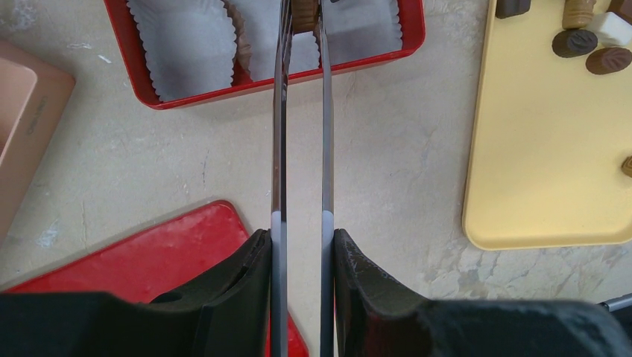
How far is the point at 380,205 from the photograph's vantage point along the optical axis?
0.312m

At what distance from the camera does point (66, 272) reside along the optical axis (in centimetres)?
28.1

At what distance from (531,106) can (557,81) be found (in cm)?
3.3

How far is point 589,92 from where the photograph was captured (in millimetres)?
314

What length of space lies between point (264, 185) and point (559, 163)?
30.1 cm

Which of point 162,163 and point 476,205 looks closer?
point 162,163

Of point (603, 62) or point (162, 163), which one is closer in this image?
point (162, 163)

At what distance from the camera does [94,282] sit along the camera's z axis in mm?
287

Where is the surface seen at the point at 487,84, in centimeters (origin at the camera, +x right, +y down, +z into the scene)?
(15.6, -9.1, 29.7)

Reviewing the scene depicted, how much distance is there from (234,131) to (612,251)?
17.44 inches

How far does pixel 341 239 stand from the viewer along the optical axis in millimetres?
122

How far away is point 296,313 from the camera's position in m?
0.328

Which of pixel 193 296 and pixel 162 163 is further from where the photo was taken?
pixel 162 163

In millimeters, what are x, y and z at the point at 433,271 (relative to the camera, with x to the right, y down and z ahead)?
(120, 96, 340)

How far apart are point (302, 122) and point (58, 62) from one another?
0.195 m

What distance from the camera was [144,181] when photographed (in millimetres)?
275

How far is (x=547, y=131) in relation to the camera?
31.8cm
